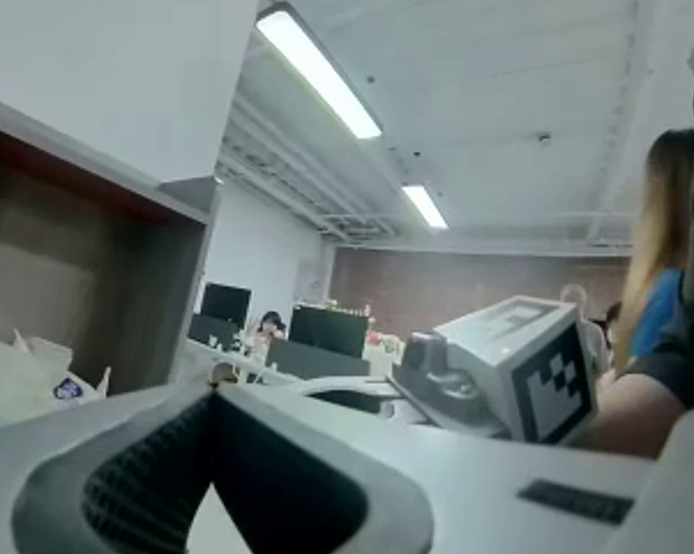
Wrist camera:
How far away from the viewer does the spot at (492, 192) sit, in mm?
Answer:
4129
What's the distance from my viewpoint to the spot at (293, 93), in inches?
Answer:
104.1
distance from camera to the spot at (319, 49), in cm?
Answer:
158.1
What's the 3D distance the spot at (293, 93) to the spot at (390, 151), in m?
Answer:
1.243
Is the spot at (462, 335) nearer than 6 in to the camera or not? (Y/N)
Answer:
N.
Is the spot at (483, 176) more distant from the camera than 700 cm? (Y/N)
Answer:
N.
